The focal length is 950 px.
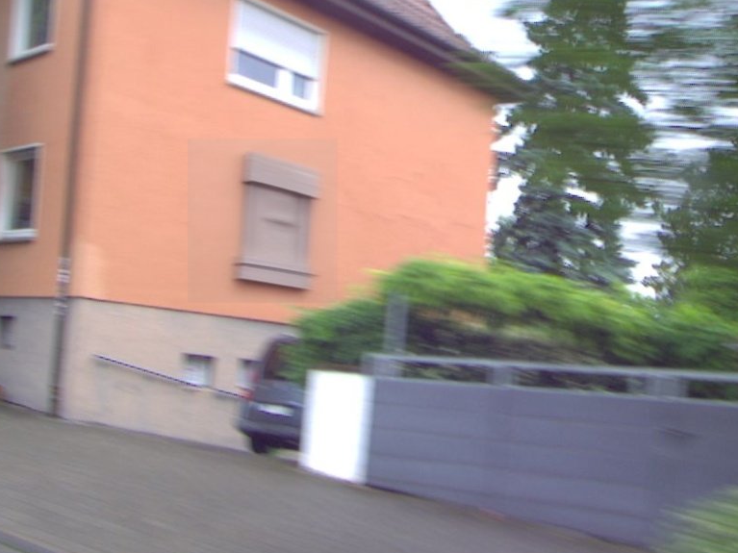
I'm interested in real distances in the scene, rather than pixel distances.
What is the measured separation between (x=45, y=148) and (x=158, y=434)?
463 centimetres

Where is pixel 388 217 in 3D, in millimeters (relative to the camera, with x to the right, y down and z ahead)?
(407, -1095, 19185)

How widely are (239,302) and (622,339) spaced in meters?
6.48

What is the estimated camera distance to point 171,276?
15546 mm

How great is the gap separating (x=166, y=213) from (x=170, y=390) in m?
2.72

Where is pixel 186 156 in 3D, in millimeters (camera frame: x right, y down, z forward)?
(-2902, -1822, 15855)

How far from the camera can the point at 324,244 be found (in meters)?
17.9

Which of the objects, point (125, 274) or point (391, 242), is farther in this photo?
point (391, 242)

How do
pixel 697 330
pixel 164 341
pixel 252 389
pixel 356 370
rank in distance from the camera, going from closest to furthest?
pixel 356 370 < pixel 252 389 < pixel 164 341 < pixel 697 330

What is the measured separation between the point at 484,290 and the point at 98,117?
21.6ft

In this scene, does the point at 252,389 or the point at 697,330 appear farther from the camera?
the point at 697,330

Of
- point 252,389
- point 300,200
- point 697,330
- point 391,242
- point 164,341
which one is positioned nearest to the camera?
point 252,389

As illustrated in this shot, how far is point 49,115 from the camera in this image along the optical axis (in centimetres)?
1565

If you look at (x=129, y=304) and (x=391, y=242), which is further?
(x=391, y=242)

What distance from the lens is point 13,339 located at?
1594 centimetres

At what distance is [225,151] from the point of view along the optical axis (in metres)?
16.4

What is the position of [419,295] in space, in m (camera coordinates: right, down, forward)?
(0.59, 0.22, 11.05)

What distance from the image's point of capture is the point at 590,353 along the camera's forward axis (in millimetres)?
15927

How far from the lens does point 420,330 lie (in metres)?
11.4

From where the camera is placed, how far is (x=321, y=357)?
11.5 m

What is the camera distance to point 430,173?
20.1 meters

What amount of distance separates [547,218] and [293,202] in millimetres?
8521

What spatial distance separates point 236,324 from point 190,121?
326cm
